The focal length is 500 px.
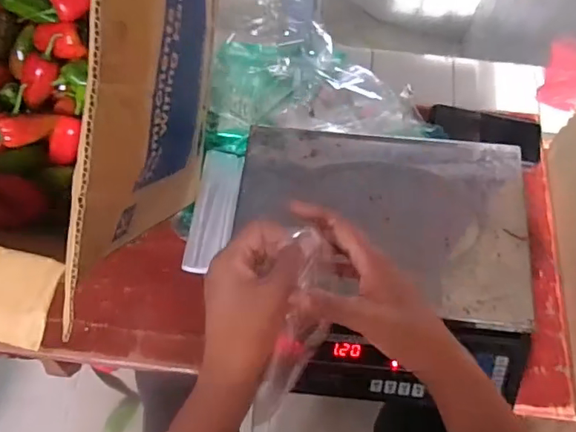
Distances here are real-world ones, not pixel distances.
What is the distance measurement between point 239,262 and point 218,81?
45.4 centimetres

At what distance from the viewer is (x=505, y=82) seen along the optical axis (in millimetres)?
1276

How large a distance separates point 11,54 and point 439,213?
21.95 inches

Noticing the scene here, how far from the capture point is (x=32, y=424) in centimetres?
98.7

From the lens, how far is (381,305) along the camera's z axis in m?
0.345

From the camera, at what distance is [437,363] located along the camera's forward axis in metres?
0.349

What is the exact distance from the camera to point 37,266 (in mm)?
394

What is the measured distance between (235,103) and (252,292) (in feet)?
1.547

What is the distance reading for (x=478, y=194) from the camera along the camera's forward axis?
1.932 ft

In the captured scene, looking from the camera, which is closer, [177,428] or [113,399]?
[177,428]

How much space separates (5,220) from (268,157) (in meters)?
0.302

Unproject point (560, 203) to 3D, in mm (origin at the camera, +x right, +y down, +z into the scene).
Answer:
(393, -18, 721)

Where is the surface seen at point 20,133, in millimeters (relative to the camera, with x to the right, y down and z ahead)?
(-295, -91, 550)

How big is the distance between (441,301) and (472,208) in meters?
0.116

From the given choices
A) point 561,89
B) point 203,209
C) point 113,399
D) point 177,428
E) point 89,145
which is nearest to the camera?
point 89,145

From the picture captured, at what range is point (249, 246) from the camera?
37.3 cm

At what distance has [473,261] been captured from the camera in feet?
1.868

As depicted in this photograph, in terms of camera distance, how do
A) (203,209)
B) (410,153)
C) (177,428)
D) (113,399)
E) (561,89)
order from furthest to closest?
(561,89) > (113,399) > (203,209) > (410,153) > (177,428)

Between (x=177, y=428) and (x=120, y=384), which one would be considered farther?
(x=120, y=384)

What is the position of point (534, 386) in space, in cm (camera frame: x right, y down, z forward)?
(30.8, 21.3, 62.5)

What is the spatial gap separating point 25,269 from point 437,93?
1.095 metres

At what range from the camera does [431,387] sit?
1.193ft

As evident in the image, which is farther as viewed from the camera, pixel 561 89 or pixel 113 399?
pixel 561 89
